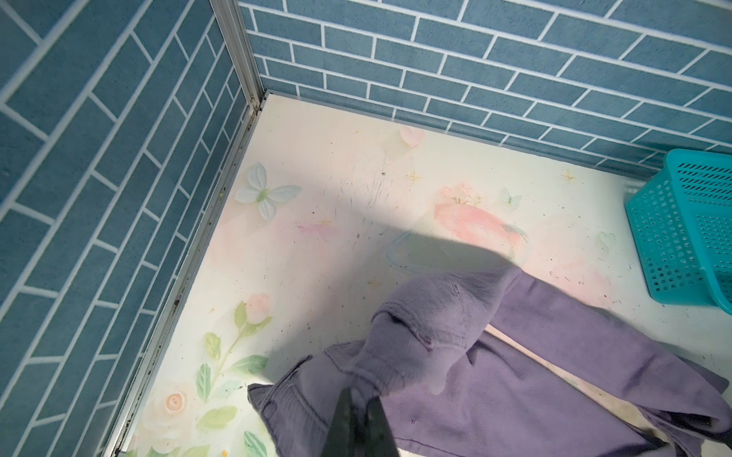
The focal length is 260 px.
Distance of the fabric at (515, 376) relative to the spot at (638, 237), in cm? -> 38.5
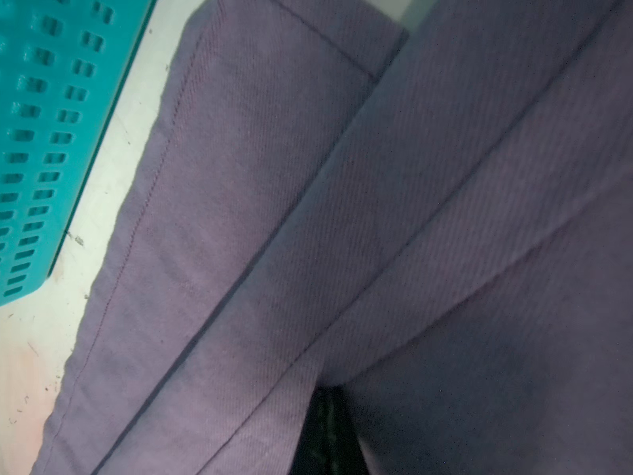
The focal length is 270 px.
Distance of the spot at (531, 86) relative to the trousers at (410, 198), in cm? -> 3.7
